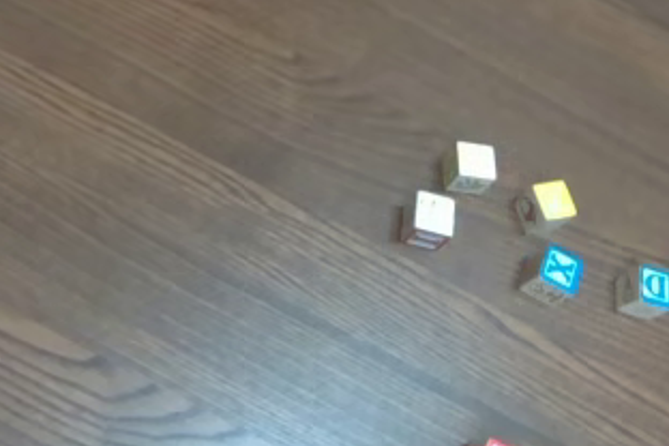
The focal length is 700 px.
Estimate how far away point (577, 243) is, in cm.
56.1
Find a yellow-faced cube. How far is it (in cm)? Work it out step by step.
Pixel: (543, 206)
Edge pixels: (521, 220), (571, 195)
Size in the image = √((571 - 521)² + (220 - 195)²) = 56 px
Real size ≈ 4.1 cm
Depth = focal length · real size / size in the image = 700 · 4.1 / 56 = 51.2 cm
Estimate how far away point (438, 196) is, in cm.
50.6
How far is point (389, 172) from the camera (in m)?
0.540
